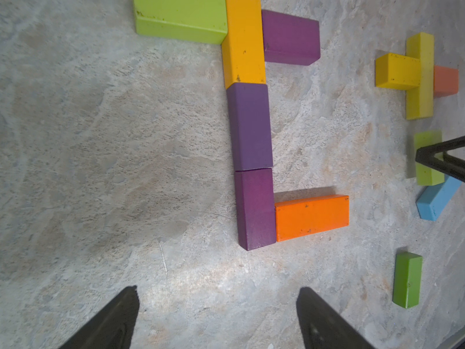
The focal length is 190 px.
Which way should you move, and how far in each direction, so you point directly at the lime block located at (180, 21)?
left by 24 mm, up by 118 mm

Along the approach vector, what's the offset from the TCP to the lime block located at (180, 21)?
~90 mm

